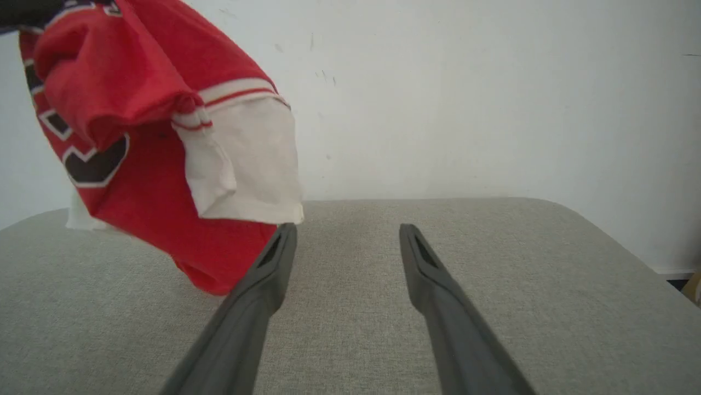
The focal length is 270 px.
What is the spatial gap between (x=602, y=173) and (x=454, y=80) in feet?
1.262

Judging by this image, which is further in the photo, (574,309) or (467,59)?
(467,59)

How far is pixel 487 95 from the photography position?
50.7 centimetres

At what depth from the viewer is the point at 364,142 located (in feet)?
1.868

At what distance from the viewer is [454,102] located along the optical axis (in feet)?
1.700

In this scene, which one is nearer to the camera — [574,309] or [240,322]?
[240,322]

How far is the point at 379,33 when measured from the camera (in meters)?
0.475

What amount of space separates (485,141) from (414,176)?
15.8cm

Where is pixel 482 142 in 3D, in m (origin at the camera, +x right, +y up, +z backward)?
(0.272, 0.108, -0.549)

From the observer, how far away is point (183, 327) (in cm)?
25.0

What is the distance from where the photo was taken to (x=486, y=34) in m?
0.463

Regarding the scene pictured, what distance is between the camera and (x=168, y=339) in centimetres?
23.9

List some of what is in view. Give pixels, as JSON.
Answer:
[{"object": "garment", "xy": [137, 137]}]

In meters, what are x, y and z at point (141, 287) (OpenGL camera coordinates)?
(-0.232, -0.102, -0.296)

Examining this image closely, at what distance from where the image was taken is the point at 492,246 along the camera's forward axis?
348mm

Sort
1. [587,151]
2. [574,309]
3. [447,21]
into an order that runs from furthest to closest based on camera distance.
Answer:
[587,151] → [447,21] → [574,309]

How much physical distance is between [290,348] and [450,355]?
0.678 ft

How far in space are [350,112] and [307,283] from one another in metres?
0.365
